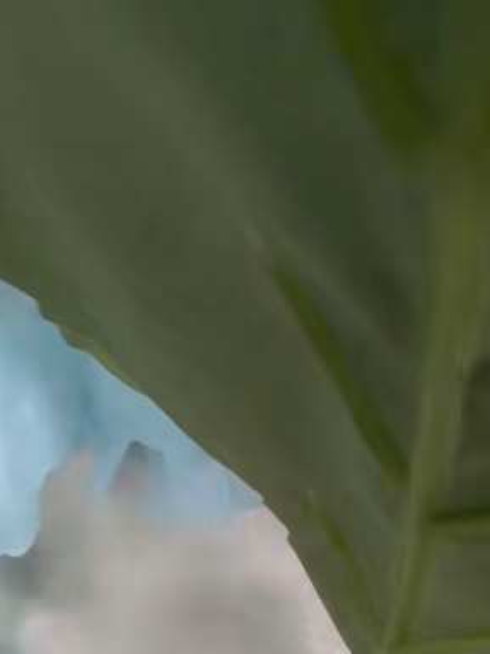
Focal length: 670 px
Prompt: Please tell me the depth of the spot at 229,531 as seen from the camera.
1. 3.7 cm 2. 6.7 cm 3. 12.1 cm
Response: 3

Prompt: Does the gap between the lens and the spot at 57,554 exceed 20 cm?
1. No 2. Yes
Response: 1

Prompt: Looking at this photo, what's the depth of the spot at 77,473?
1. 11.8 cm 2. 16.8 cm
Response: 1

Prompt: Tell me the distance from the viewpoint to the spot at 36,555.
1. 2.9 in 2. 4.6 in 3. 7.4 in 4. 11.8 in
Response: 2

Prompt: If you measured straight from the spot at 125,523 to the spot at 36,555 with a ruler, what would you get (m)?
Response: 0.017 m

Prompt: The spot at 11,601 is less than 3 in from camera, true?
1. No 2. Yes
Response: 1

